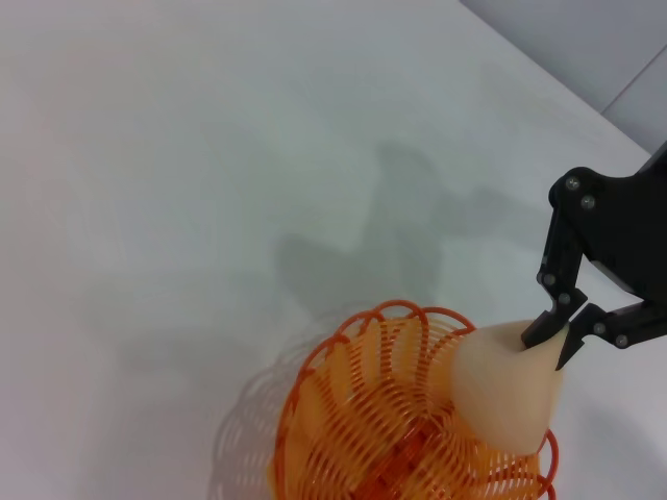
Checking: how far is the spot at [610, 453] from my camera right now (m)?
0.429 m.

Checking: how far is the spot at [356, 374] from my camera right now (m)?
0.321 m.

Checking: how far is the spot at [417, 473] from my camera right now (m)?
0.312 m.

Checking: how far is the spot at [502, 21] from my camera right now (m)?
0.845 m.

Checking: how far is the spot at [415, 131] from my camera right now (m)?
0.575 m.

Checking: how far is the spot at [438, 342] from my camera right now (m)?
0.346 m.

